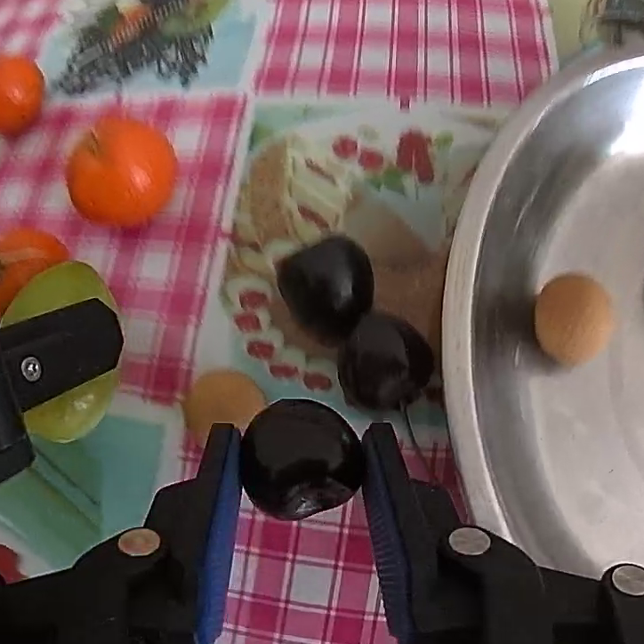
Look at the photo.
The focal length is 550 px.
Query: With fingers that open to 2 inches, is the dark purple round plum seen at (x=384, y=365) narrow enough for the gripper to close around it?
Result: yes
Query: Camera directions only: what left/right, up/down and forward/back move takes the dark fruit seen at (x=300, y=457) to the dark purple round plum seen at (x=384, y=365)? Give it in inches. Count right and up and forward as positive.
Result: 0.9, 0.6, 1.5
